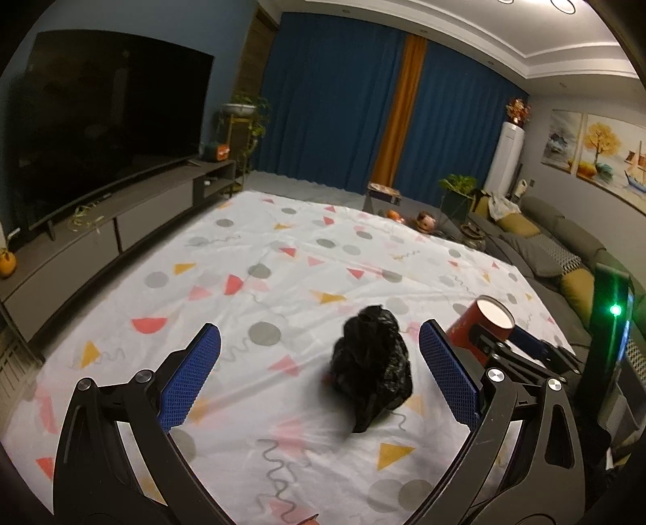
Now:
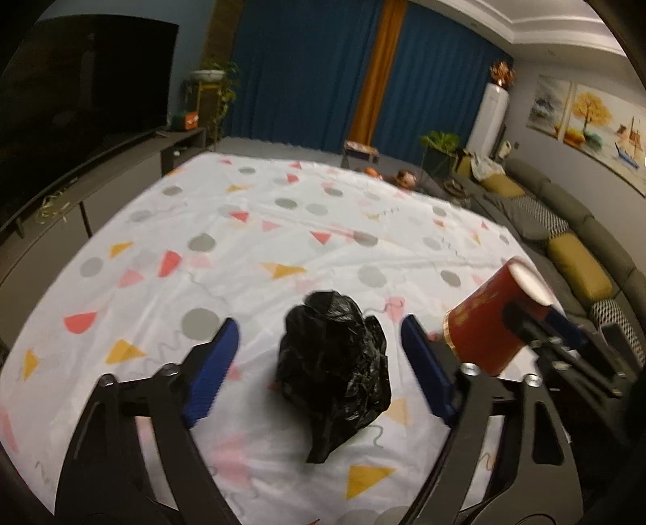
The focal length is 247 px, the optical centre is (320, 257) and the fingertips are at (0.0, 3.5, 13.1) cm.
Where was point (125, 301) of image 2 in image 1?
[196, 311]
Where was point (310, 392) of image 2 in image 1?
[359, 378]
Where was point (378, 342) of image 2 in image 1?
[403, 350]
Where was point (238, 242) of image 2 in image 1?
[289, 273]
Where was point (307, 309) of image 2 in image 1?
[362, 317]
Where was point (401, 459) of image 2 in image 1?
[419, 441]
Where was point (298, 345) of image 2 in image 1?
[352, 344]
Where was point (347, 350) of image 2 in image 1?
[387, 345]
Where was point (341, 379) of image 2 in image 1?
[381, 367]
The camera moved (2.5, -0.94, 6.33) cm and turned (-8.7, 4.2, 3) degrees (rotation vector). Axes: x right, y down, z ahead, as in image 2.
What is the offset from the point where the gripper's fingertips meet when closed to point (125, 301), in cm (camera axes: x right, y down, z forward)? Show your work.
In image 1: (196, 311)
Lens distortion: too large to triangulate
Estimated depth ≈ 16.1 cm
Right of the camera ≈ -16.9 cm
Down from the camera ≈ 3.8 cm
From the fingertips = (right, down, depth) − fingertips = (-16.9, 3.8, 16.1) − (0.0, 3.5, 13.1) = (-16.9, 0.3, 3.0) cm
Between the fingers? no
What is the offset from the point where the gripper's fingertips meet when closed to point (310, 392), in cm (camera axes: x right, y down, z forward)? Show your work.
In image 1: (359, 378)
Lens distortion: significant, but it mostly cancels in the depth
With the camera's turn undone = (359, 378) rotated by (8.7, -4.2, -3) degrees = (344, 332)
Parallax in y = 332 − 392 = -60 px
Pixels from centre = 332 − 257 = 75 px
Depth = (focal length × move down − pixels from centre × move ahead) ÷ parallax = (247 × (-0.94) − 75 × 6.33) ÷ (-60) = (-232.18 − 474.75) ÷ (-60) = -706.93 ÷ (-60) = 11.8 cm
Right of the camera ≈ -0.6 cm
Down from the camera ≈ 7.2 cm
From the fingertips = (right, down, depth) − fingertips = (-0.6, 7.2, 11.8) − (0.0, 3.5, 13.1) = (-0.6, 3.7, -1.3) cm
Between the fingers? no
